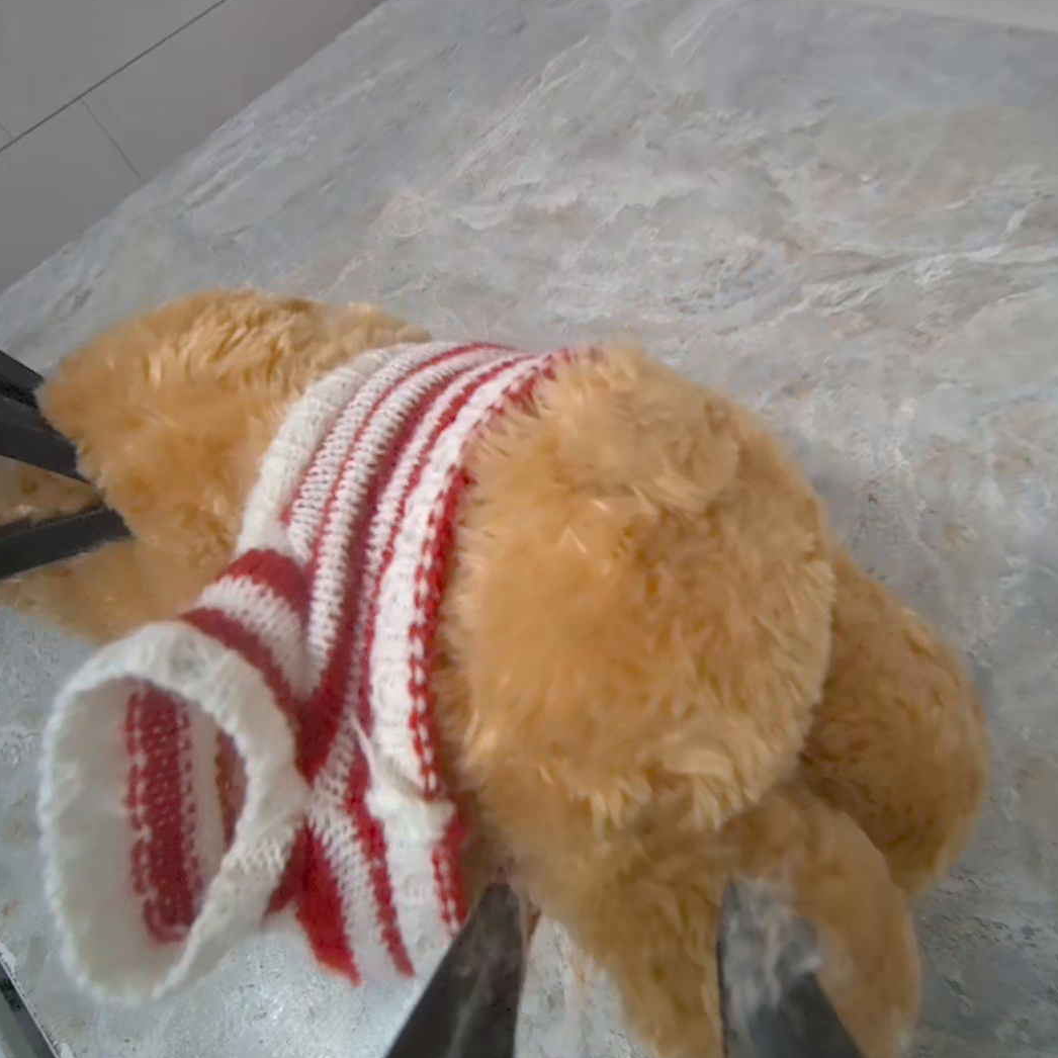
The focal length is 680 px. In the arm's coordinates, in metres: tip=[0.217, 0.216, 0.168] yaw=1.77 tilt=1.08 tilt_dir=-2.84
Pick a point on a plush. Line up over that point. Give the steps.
Plush: at (706, 716)
Spot straight below the gripper: (620, 939)
Error right in the image ≈ 0.017 m
Error up in the image ≈ 0.025 m
Image right, in the arm's axes = (cos(yaw), sin(yaw)) = (cos(1.77), sin(1.77)) = (-0.198, 0.980)
Image up, in the arm's axes = (-sin(yaw), cos(yaw)) = (-0.980, -0.198)
Move = error right × image right + error up × image up = 0.017 × (-0.198, 0.980) + 0.025 × (-0.980, -0.198) = (-0.028, 0.012) m
Target = tip + move = (0.217, 0.216) + (-0.028, 0.012) = (0.189, 0.228) m
Distance to move = √((-0.028)² + 0.012²) = 0.030 m
Lined up before moving (within 0.02 m)? 0.030 ≥ 0.02, so no
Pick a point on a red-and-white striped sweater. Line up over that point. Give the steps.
Red-and-white striped sweater: at (288, 670)
Spot straight below the gripper: (620, 939)
Error right in the image ≈ -0.050 m
Error up in the image ≈ 0.036 m
Image right, in the arm's axes = (cos(yaw), sin(yaw)) = (cos(1.77), sin(1.77)) = (-0.198, 0.980)
Image up, in the arm's axes = (-sin(yaw), cos(yaw)) = (-0.980, -0.198)
Move = error right × image right + error up × image up = -0.050 × (-0.198, 0.980) + 0.036 × (-0.980, -0.198) = (-0.025, -0.056) m
Target = tip + move = (0.217, 0.216) + (-0.025, -0.056) = (0.192, 0.160) m
Distance to move = √((-0.025)² + (-0.056)²) = 0.061 m
Lined up before moving (within 0.02 m)? 0.061 ≥ 0.02, so no
